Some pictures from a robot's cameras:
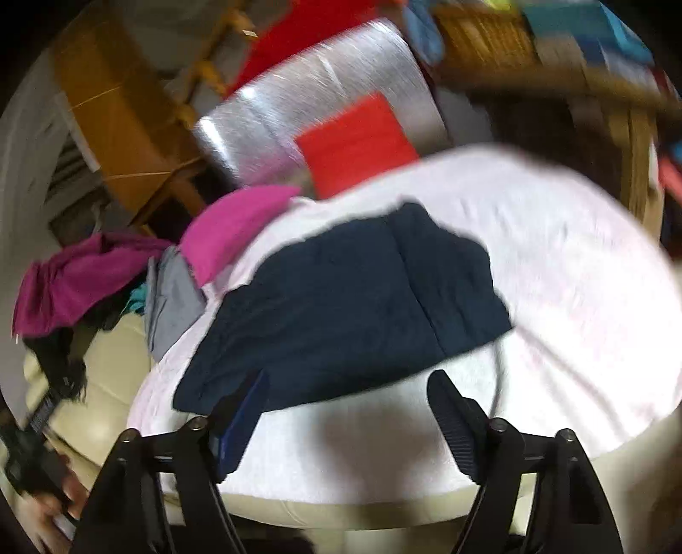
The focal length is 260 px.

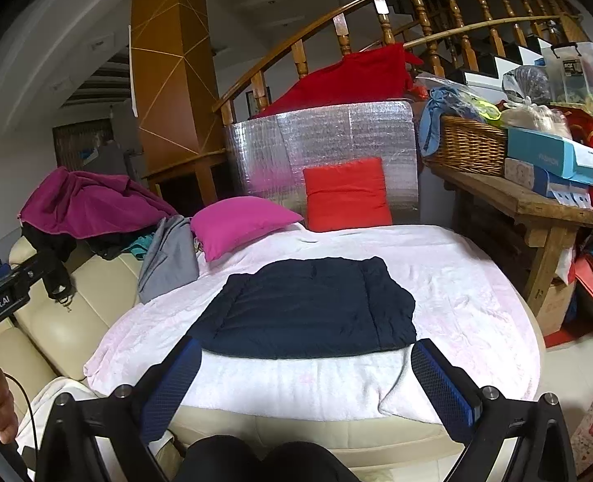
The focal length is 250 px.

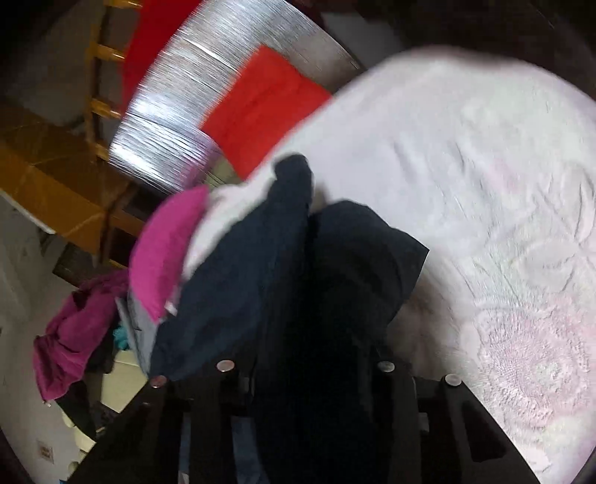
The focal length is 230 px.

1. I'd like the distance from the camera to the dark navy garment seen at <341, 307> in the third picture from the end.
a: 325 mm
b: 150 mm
a
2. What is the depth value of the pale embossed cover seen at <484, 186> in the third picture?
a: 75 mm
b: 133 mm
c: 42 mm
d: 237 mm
b
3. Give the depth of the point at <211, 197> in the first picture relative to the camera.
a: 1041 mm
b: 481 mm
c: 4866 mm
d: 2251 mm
a
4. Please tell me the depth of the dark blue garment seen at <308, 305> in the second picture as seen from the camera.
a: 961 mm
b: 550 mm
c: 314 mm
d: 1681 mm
b
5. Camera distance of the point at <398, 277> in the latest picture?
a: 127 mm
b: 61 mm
a
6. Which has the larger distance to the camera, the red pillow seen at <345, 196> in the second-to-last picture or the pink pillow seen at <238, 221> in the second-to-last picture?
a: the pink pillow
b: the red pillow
b
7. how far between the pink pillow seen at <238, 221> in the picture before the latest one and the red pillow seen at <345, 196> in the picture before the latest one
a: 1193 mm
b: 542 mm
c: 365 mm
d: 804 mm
b
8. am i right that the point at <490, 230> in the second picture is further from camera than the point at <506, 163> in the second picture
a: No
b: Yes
b
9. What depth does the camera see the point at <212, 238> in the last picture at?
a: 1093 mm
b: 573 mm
b
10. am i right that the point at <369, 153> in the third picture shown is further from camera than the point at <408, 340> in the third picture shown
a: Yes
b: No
a
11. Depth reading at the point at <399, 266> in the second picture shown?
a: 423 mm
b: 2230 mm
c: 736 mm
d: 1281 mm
c
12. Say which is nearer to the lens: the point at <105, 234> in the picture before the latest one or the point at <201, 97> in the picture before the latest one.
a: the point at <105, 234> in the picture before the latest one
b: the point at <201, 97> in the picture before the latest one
a
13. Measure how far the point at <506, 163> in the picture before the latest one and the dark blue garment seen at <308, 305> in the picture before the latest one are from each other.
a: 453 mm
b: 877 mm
b
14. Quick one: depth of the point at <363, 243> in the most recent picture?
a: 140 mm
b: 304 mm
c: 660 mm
a
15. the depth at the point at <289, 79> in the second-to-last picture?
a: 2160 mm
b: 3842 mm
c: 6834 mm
b
